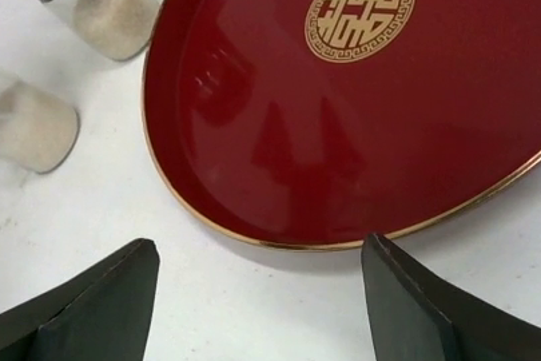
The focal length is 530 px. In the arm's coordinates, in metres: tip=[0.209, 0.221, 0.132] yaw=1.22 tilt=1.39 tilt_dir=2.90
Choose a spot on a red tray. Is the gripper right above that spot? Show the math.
Red tray: at (390, 28)
Where the gripper would land: (403, 321)
Offset right in the image: about 0.017 m (measured parallel to the ground, though from here the point appears left of the landing spot)
Offset up in the image: about 0.156 m
Image right, in the arm's axes = (cos(yaw), sin(yaw)) = (cos(1.22), sin(1.22)) = (0.344, 0.939)
Image up, in the arm's axes = (-sin(yaw), cos(yaw)) = (-0.939, 0.344)
Move = offset right * image right + offset up * image up = 0.017 * (0.344, 0.939) + 0.156 * (-0.939, 0.344) = (-0.141, 0.070) m
Target = tip + move = (0.209, 0.221) + (-0.141, 0.070) = (0.068, 0.291) m
Distance to move = sqrt((-0.141)^2 + 0.070^2) = 0.157 m
Lined up (within 0.02 m)? 0.157 >= 0.02, so no
